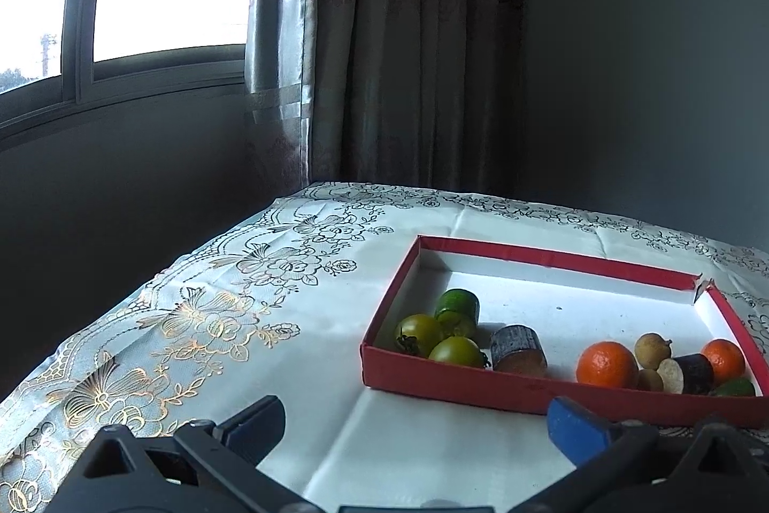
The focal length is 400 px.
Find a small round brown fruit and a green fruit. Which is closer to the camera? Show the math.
Small round brown fruit: at (652, 348), depth ≈ 26.2 cm
Green fruit: at (455, 351), depth ≈ 23.7 cm
Depths: 23.7 < 26.2
Closer: green fruit
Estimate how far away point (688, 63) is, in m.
0.815
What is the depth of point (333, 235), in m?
0.474
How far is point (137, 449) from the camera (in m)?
0.075
